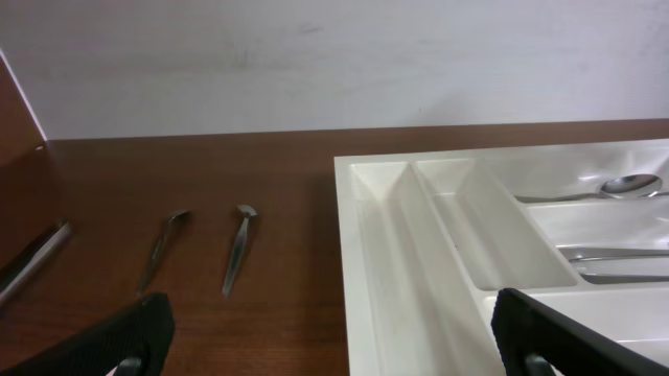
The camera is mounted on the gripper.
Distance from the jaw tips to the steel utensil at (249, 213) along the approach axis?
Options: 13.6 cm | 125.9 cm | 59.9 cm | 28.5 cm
28.5 cm
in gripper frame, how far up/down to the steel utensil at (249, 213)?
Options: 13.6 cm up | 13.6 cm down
13.6 cm down
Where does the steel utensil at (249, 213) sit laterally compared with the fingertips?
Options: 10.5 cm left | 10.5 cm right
10.5 cm left
